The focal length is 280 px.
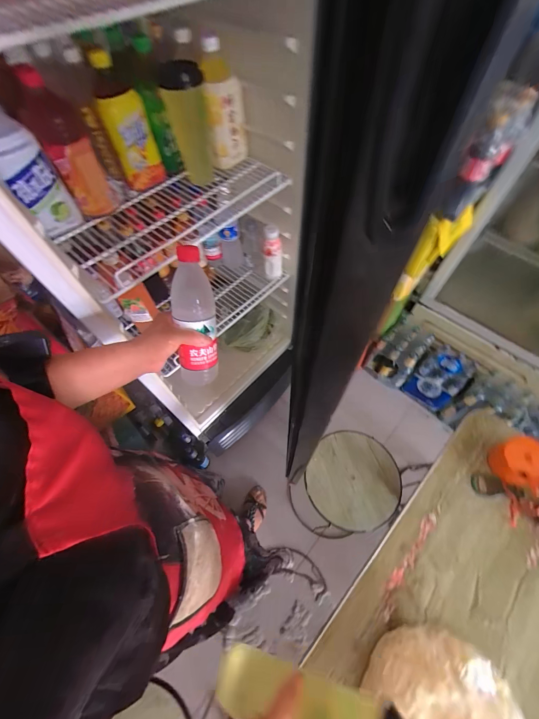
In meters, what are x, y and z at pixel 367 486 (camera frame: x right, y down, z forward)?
(0.294, 0.380, 0.844)

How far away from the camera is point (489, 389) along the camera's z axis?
4.084ft

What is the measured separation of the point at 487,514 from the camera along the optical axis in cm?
54.2

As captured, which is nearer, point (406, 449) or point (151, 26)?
point (151, 26)

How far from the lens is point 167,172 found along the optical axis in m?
0.71

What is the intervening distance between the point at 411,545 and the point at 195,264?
61.7 centimetres

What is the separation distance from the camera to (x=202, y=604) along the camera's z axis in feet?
1.51

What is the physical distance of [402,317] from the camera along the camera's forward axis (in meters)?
1.41

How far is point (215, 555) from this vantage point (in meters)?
0.52

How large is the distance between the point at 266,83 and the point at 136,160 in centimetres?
32.2

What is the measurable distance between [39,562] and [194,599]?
1.235 ft

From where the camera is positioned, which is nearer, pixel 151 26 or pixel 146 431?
pixel 151 26

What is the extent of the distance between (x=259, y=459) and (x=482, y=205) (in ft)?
4.25

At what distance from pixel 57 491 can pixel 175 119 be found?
0.74 metres

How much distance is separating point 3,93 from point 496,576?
1.27m

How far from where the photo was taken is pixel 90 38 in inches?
21.34

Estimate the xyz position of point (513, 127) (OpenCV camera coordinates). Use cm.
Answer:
(58.4, -55.6, 69.2)

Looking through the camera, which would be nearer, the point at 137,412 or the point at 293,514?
the point at 137,412

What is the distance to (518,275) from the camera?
50.60 inches

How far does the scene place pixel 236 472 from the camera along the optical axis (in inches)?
51.47

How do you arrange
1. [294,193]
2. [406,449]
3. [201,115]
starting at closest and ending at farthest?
[201,115] → [294,193] → [406,449]

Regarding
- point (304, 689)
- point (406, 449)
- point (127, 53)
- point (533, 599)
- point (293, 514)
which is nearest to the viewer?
point (304, 689)

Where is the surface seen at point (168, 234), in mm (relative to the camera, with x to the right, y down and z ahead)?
(-214, -262, 606)
